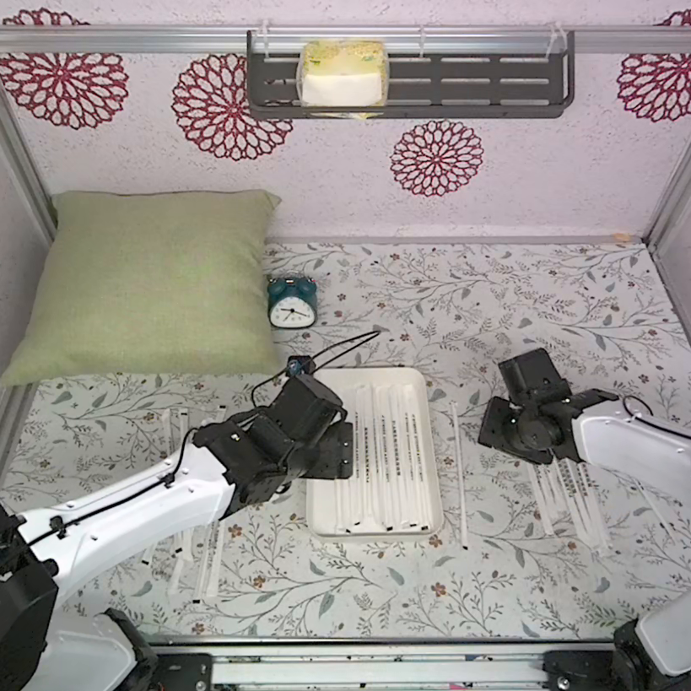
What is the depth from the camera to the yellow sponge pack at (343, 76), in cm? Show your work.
True size ~ 11.4 cm
Edges: (343, 36), (343, 116)
Size in pixels = 116 - 36 = 80 px
Focal length ~ 630 px
Depth = focal length * true size / size in pixels = 630 * 11.4 / 80 = 89.8 cm
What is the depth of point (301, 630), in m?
0.799
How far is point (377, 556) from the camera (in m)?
0.860
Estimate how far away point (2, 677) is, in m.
0.439
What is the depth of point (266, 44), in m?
0.948
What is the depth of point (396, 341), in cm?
109.2
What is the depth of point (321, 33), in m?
0.950
